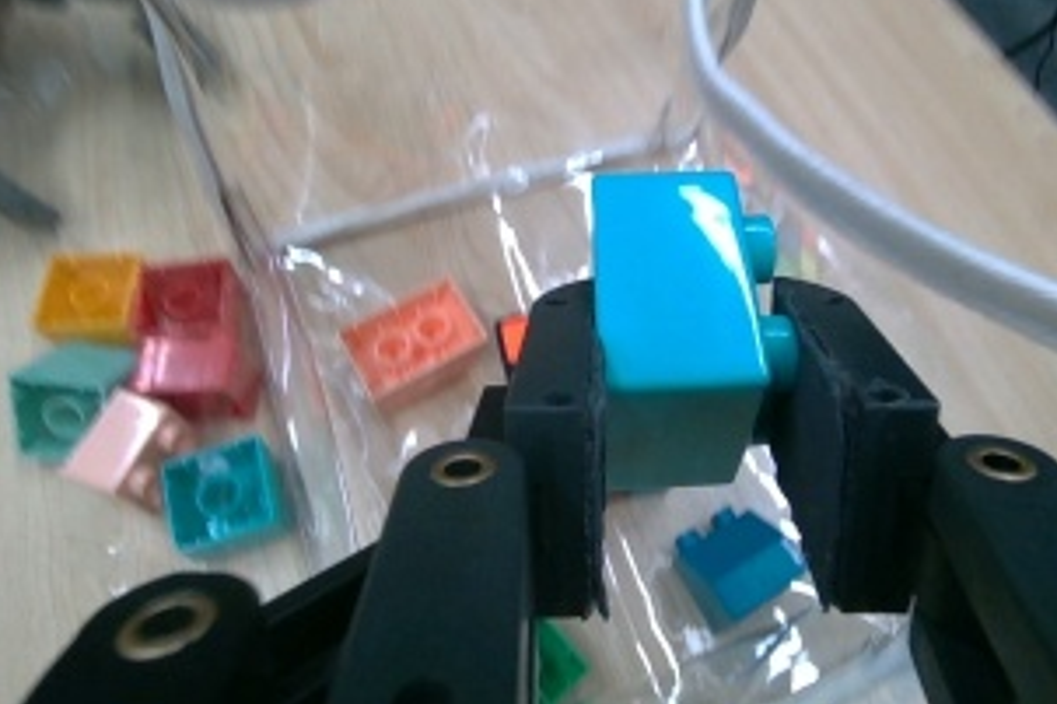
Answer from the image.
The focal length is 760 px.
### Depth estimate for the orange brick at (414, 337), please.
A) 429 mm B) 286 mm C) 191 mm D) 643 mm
B) 286 mm

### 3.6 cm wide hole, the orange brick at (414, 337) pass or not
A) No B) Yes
A) No

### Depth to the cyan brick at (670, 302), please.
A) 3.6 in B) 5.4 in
A) 3.6 in

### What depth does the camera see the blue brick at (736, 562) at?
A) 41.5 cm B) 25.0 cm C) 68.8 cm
B) 25.0 cm

